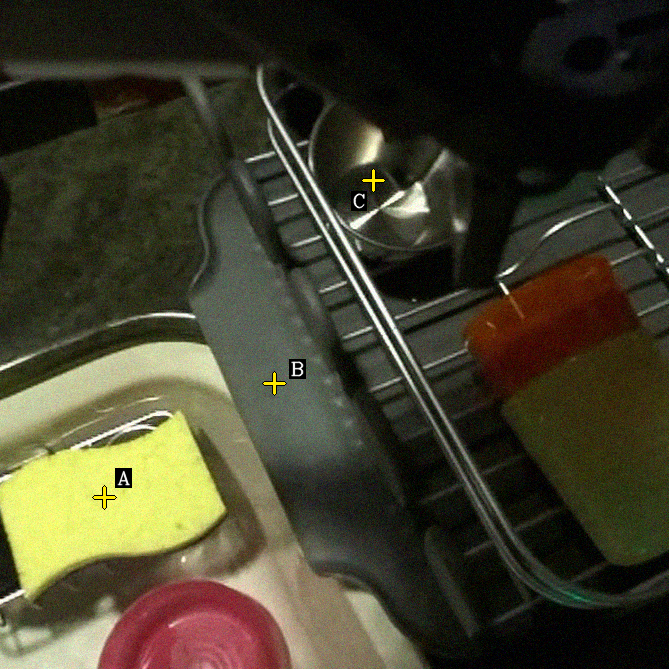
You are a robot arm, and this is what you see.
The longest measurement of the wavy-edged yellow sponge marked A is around 11.4 cm.
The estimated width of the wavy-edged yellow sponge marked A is 6.9 cm.
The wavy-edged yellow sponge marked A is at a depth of 47.5 cm.
